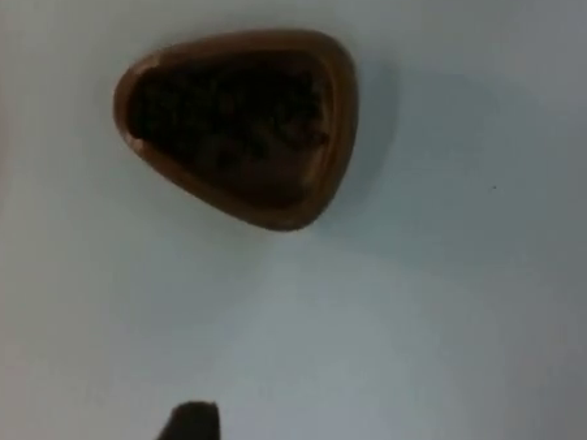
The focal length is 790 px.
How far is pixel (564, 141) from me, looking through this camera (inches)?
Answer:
Approximately 12.5 inches
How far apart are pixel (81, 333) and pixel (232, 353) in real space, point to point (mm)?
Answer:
Approximately 66 millimeters
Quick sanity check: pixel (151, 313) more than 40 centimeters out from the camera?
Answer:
No
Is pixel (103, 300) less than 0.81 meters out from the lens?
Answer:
Yes
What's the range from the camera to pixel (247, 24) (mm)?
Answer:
Approximately 328 millimeters
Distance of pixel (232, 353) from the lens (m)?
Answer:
Approximately 0.328 meters
